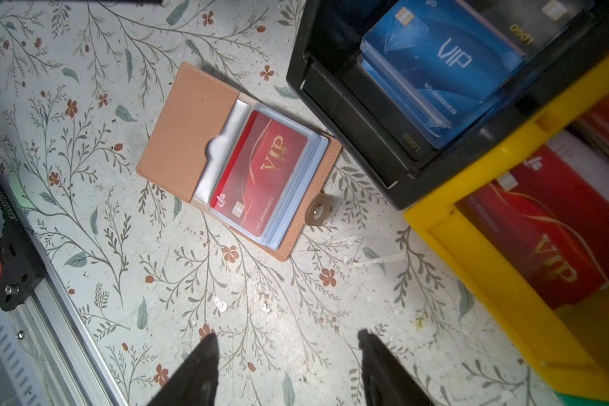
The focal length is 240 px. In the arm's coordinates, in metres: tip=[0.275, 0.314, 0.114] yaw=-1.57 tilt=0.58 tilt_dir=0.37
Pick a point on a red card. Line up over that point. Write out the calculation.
Red card: at (269, 147)
Spot straight below the gripper: (324, 288)
Gap right in the picture ≈ -0.045 m
Gap up in the picture ≈ 0.109 m
Picture right, in the arm's axes = (cos(yaw), sin(yaw)) = (cos(-1.57), sin(-1.57)) = (0.001, -1.000)
Picture up, in the arm's axes = (-sin(yaw), cos(yaw)) = (1.000, 0.001)
Move = gap right * picture right + gap up * picture up = -0.045 * (0.001, -1.000) + 0.109 * (1.000, 0.001) = (0.109, 0.045) m
Target = tip + move = (0.275, 0.314) + (0.109, 0.045) = (0.384, 0.359) m
Length of the move = sqrt(0.109^2 + 0.045^2) = 0.118 m
Lined up before the move (within 0.02 m)? 0.118 >= 0.02, so no
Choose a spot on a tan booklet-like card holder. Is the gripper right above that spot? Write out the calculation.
Tan booklet-like card holder: at (202, 99)
Spot straight below the gripper: (324, 288)
Gap right in the picture ≈ -0.108 m
Gap up in the picture ≈ 0.153 m
Picture right, in the arm's axes = (cos(yaw), sin(yaw)) = (cos(-1.57), sin(-1.57)) = (0.001, -1.000)
Picture up, in the arm's axes = (-sin(yaw), cos(yaw)) = (1.000, 0.001)
Move = gap right * picture right + gap up * picture up = -0.108 * (0.001, -1.000) + 0.153 * (1.000, 0.001) = (0.153, 0.108) m
Target = tip + move = (0.275, 0.314) + (0.153, 0.108) = (0.428, 0.422) m
Length of the move = sqrt(0.153^2 + 0.108^2) = 0.187 m
Lined up (within 0.02 m)? 0.187 >= 0.02, so no
